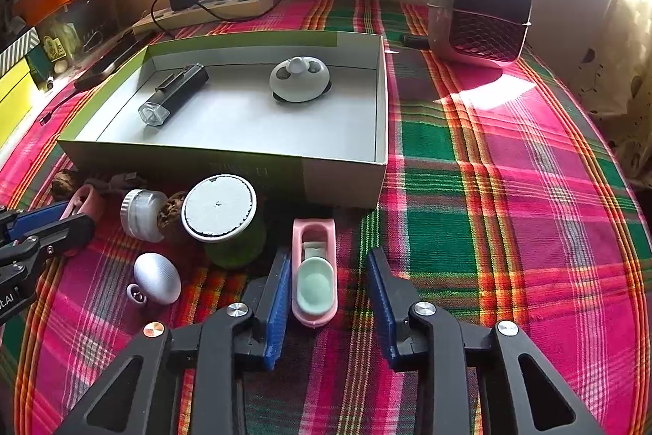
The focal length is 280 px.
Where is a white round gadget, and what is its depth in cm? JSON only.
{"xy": [299, 79], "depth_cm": 19.5}
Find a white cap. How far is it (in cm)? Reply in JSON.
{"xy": [224, 222], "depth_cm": 10.6}
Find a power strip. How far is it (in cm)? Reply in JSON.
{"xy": [211, 5], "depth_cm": 34.5}
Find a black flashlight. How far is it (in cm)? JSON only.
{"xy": [174, 94], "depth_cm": 18.8}
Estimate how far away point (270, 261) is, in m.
0.129
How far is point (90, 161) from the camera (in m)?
0.154
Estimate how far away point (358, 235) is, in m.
0.137
